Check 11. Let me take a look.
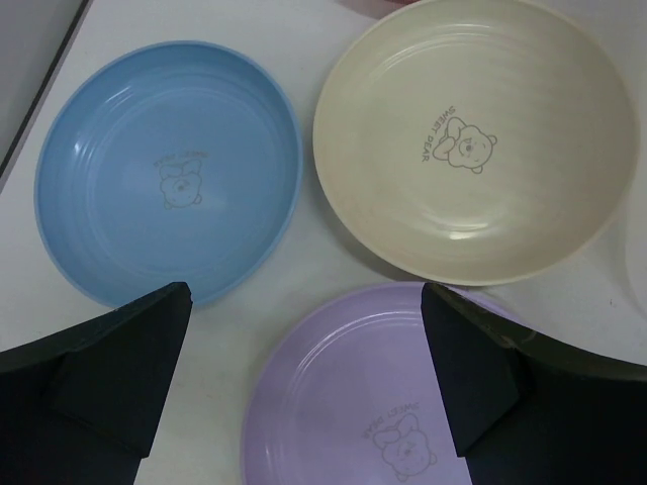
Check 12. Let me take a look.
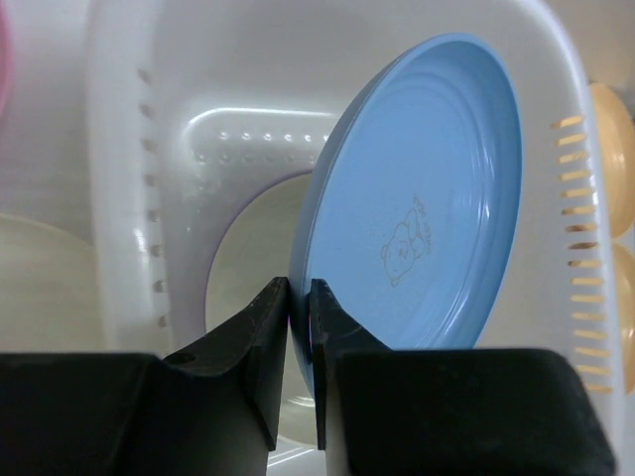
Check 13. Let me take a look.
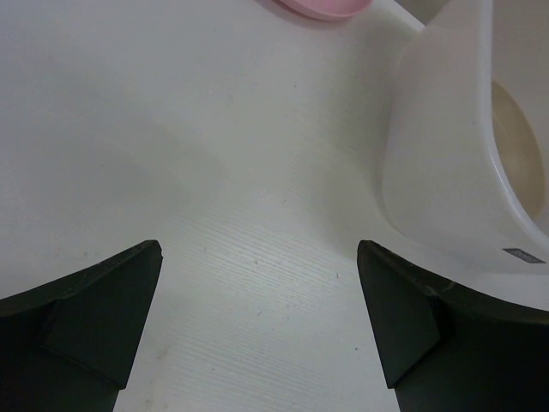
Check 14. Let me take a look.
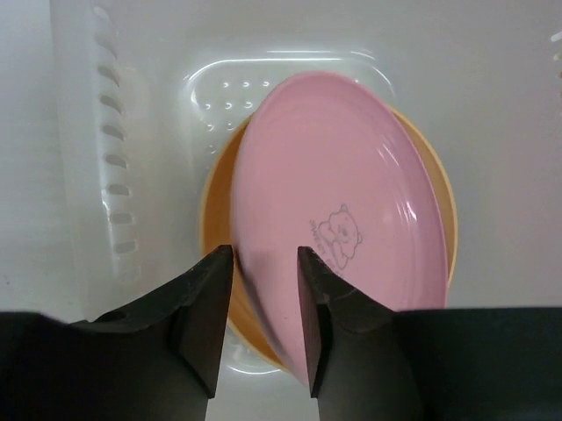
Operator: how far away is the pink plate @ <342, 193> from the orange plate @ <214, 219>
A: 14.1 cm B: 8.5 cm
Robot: B
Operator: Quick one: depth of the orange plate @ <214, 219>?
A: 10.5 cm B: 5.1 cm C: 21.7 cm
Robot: C
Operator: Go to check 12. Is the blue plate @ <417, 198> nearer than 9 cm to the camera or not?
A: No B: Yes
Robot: A
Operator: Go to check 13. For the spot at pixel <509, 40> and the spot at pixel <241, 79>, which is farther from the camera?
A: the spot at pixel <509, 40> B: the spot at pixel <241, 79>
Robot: A
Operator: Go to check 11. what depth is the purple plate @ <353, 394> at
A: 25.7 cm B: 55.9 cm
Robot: A
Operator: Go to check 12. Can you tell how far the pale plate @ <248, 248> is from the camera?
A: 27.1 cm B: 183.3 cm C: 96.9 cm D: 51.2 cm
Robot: A
